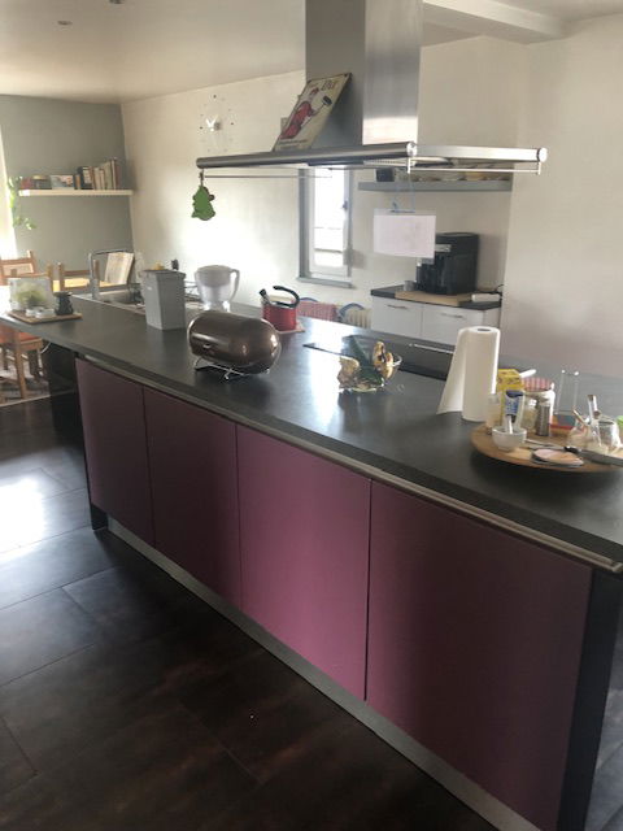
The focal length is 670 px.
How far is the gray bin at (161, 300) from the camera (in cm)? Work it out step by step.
Edges: (164, 268), (164, 331)
Actual size: about 31.1 cm
Size in the image = 331 - 268 = 63 px
Depth = focal length * actual size / size in the image = 670 * 31.1 / 63 = 330.7 cm
